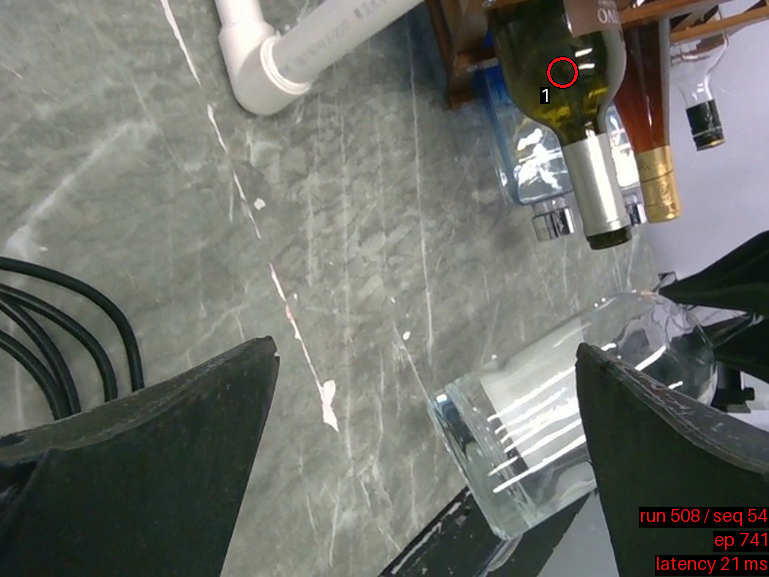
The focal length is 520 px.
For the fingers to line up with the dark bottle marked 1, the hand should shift 2.8 inches to the right.
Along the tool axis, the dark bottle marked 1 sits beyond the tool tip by 8.0 inches.
